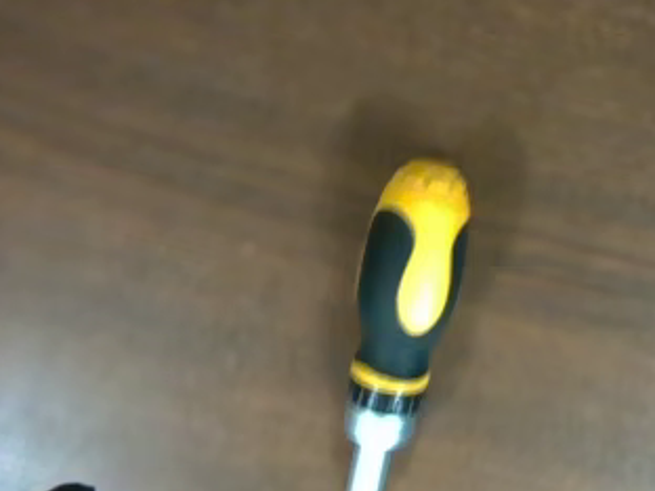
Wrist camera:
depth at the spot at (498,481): 22.1 cm
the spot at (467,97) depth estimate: 21.2 cm
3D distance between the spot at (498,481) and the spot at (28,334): 16.4 cm
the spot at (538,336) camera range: 21.4 cm
